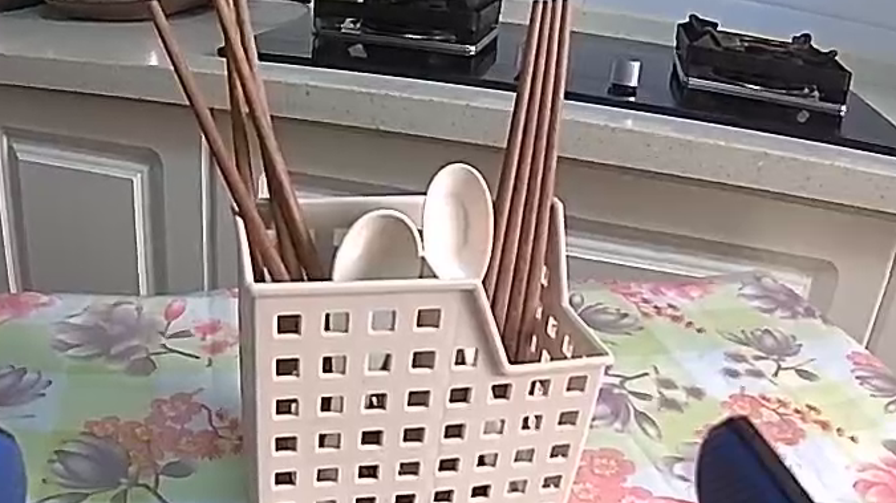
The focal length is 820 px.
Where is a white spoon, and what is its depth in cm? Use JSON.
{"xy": [382, 247], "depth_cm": 34.0}
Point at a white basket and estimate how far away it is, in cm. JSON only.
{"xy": [398, 433], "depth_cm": 31.1}
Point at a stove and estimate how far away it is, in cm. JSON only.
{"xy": [737, 80], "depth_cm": 90.4}
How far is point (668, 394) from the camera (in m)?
0.483
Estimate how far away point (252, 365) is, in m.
0.294
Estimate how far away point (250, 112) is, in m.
0.336
